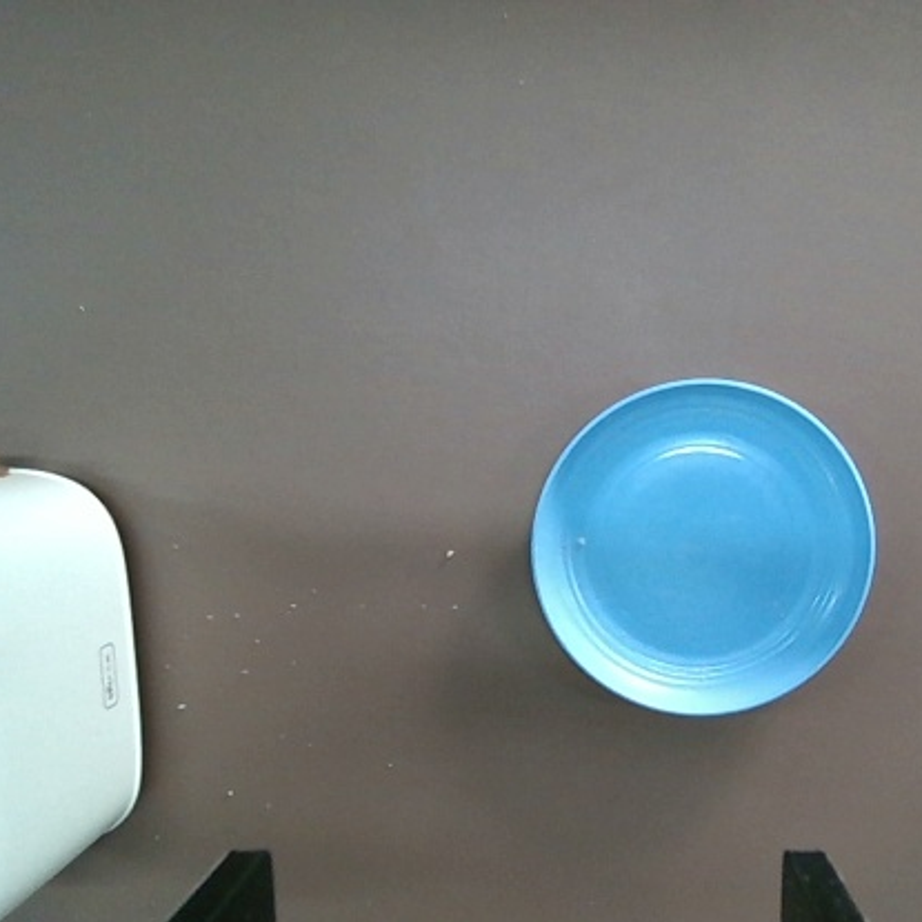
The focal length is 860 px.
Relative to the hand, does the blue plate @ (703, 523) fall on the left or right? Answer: right
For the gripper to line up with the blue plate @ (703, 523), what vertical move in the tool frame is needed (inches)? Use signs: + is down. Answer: -1.7
